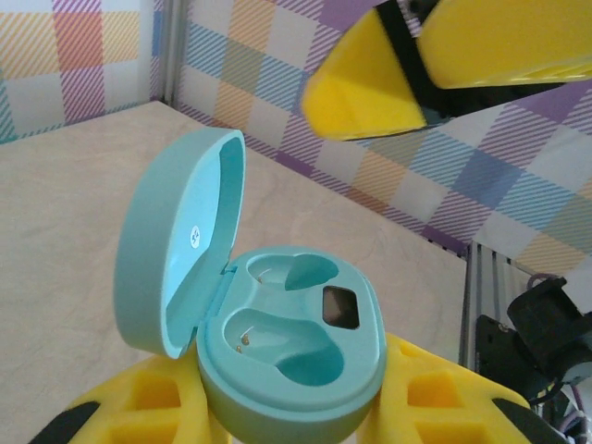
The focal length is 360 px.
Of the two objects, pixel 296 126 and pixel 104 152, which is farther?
pixel 296 126

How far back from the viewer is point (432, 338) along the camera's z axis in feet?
1.582

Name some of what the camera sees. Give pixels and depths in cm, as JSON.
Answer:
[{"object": "lid", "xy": [156, 250], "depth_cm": 5.5}, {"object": "case", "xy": [278, 379], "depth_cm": 6.2}]

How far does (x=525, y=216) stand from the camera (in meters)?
0.655

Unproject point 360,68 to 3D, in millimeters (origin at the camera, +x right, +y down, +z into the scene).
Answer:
(29, -64, 151)

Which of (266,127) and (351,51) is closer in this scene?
(351,51)

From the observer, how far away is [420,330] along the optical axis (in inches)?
19.13

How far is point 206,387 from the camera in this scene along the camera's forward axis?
6.5 cm

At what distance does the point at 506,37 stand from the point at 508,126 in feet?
2.036

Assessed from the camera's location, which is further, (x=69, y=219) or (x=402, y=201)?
(x=402, y=201)

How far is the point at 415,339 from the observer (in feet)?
1.547

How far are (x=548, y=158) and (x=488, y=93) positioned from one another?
0.561 meters

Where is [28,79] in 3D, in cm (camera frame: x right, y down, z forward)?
(-39.9, -21.9, 54.6)

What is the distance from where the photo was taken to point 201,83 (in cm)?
80.7

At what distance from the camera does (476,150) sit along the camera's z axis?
638 millimetres

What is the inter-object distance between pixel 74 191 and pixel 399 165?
55.6 centimetres

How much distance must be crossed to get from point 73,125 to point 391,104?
634mm

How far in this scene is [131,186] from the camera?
0.543 meters
